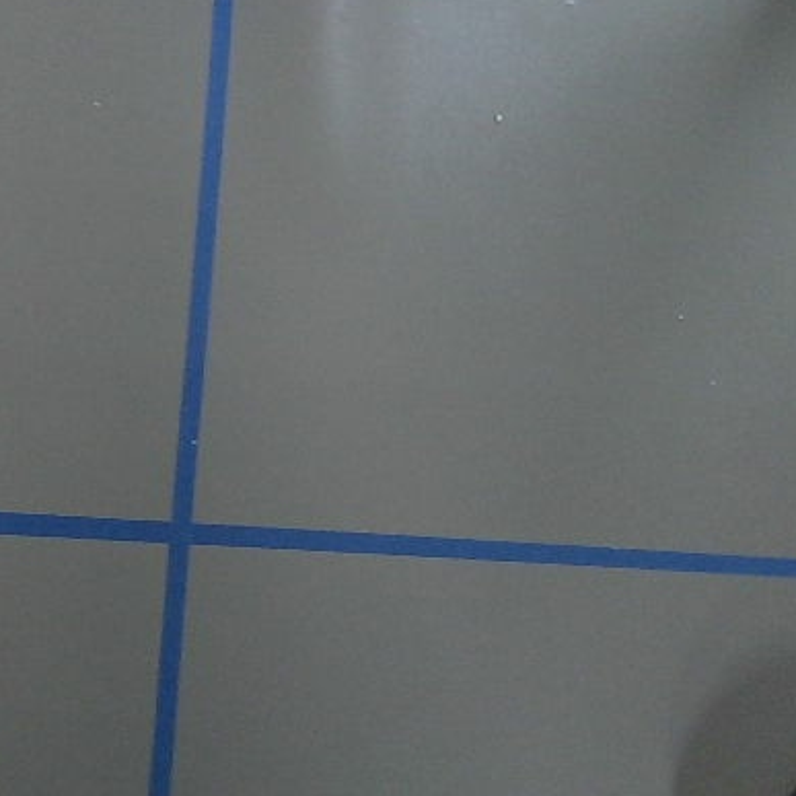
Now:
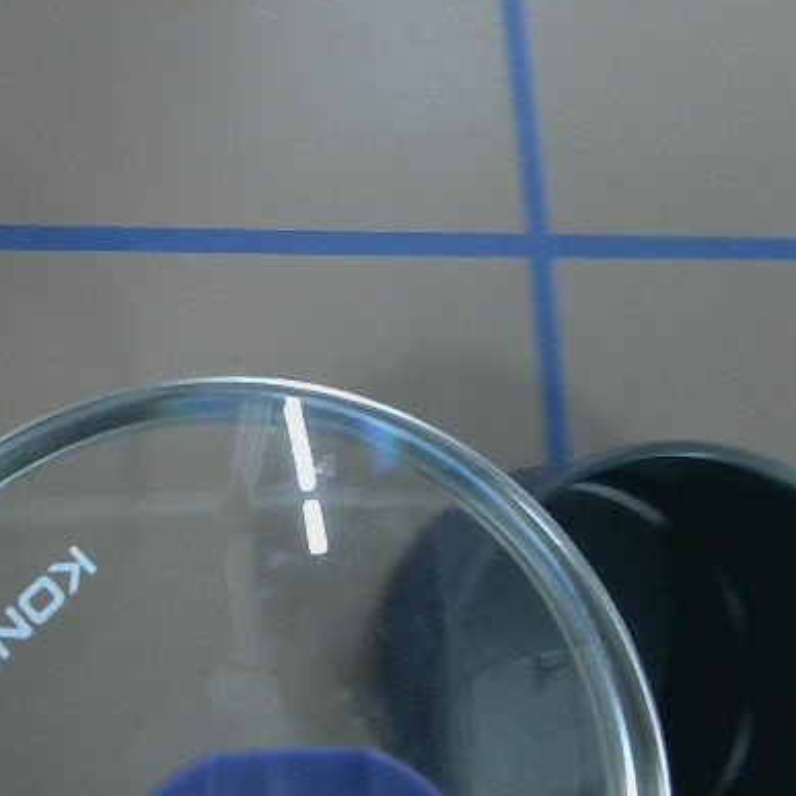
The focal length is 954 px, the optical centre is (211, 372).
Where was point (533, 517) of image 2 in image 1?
out of view
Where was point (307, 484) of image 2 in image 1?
out of view
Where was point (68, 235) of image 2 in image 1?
[469, 556]
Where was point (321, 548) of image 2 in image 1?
out of view
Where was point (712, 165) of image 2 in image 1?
out of view
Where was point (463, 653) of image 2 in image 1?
out of view
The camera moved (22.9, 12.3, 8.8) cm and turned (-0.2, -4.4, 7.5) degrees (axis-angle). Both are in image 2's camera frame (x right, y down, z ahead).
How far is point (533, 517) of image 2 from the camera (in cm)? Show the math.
Match in image 1: out of view, so can't triangulate
Estimated depth: about 19.8 cm
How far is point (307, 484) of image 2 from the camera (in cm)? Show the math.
Match in image 1: out of view, so can't triangulate
Estimated depth: about 24.0 cm
